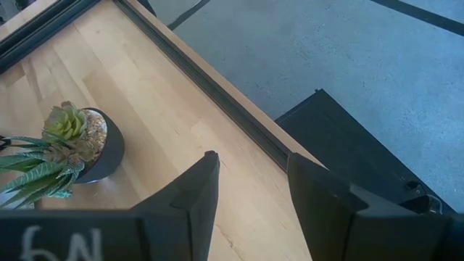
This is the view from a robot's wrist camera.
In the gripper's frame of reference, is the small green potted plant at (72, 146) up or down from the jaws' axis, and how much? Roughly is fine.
Go 6cm down.
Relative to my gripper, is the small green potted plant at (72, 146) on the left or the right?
left
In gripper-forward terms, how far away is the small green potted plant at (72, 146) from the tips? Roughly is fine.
Around 15cm forward.
